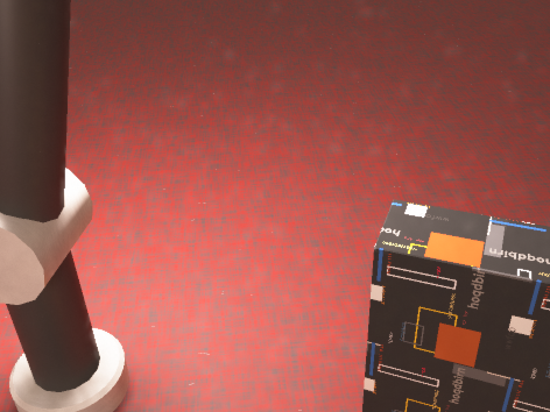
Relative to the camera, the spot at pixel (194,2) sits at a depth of 161.6 cm.
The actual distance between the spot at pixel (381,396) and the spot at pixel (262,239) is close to 30.5 cm.
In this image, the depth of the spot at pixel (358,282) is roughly 70.7 cm.
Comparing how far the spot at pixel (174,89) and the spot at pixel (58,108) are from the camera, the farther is the spot at pixel (174,89).
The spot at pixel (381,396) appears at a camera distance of 51.5 cm.
